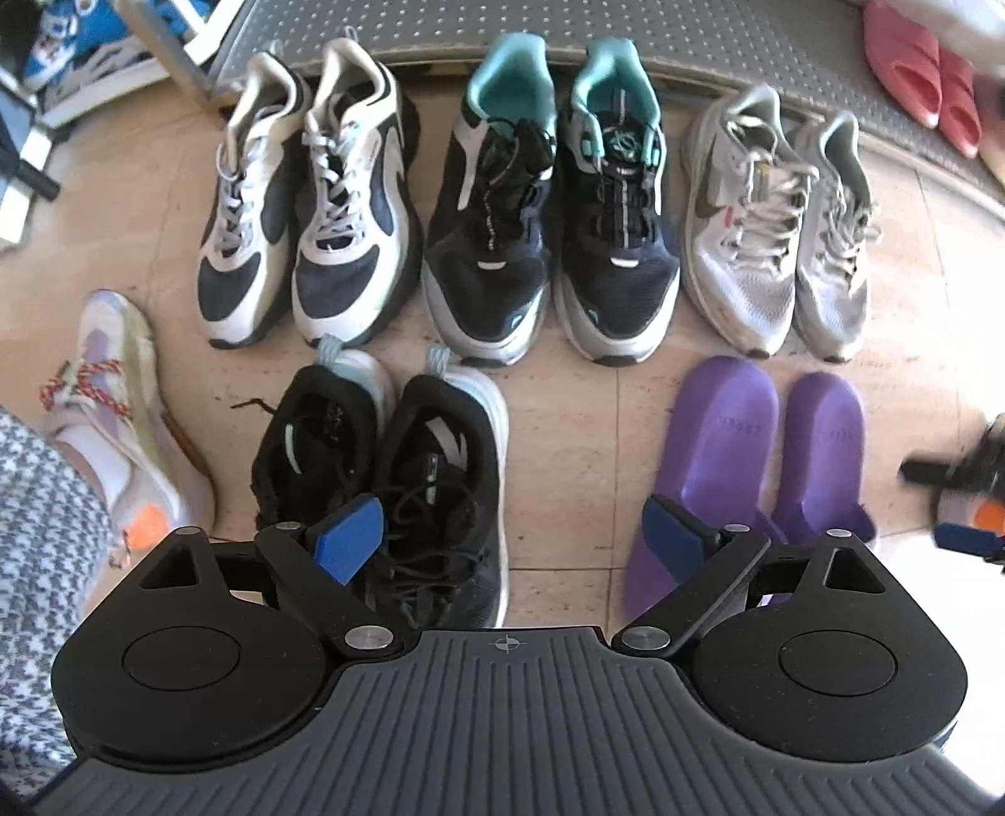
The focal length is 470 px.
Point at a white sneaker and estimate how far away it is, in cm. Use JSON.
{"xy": [748, 196], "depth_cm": 30.6}
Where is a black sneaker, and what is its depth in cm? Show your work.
Location: (438, 570)
Edges: (373, 488), (503, 488)
Span in the image = 503 - 373 = 130 px
Actual span: about 7.9 cm
Depth = focal length * actual span / span in the image = 470 * 7.9 / 130 = 28.6 cm
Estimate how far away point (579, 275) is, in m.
0.313
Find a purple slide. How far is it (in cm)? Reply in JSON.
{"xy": [723, 423], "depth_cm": 33.3}
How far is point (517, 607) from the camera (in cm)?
34.6
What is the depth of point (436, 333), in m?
0.362
